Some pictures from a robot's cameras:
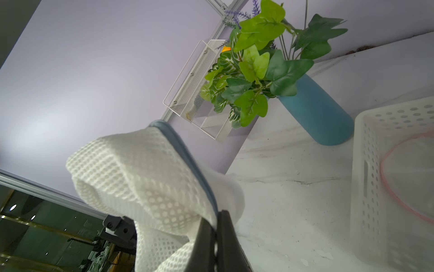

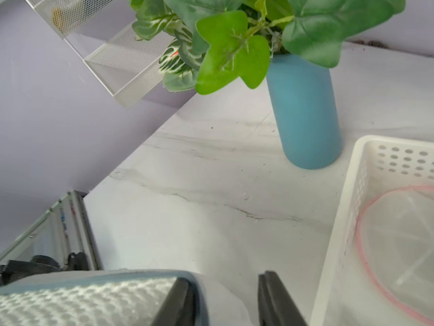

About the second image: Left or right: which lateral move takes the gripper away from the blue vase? left
